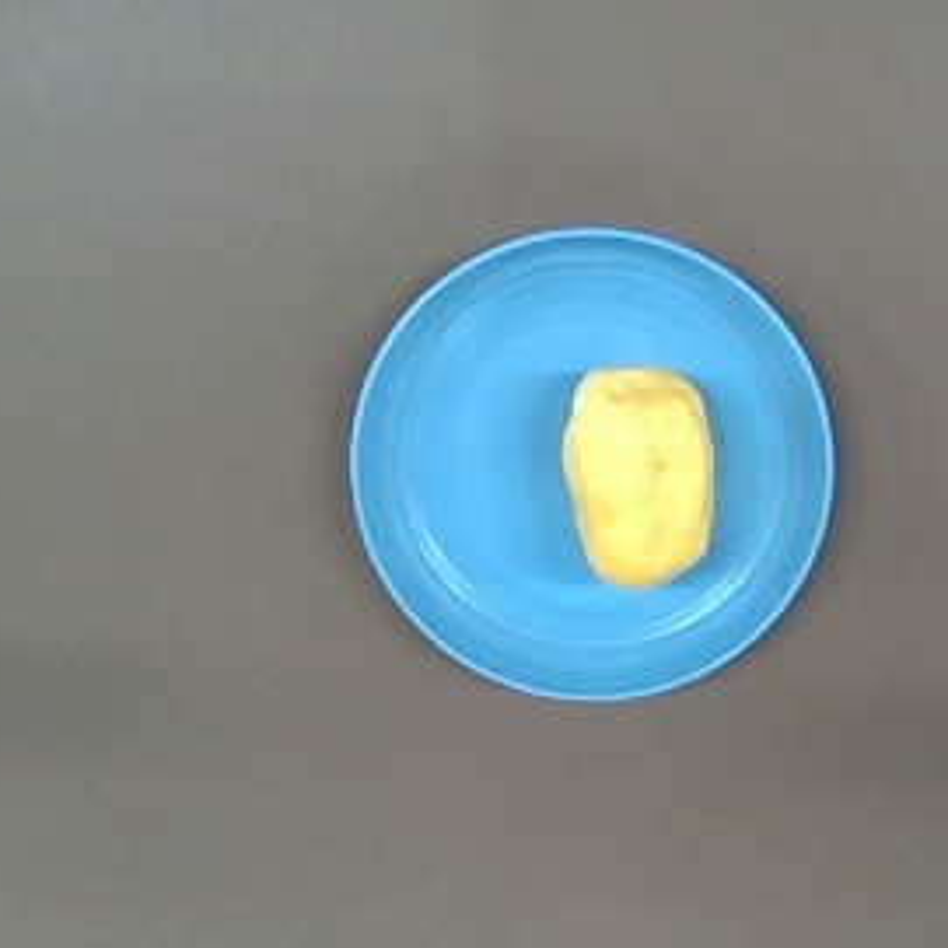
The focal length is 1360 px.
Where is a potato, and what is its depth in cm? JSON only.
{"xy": [634, 442], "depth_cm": 52.6}
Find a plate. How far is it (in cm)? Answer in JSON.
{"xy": [463, 508], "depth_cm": 57.9}
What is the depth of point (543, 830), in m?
0.62
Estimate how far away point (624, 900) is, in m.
0.63
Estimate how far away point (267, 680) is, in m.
0.60
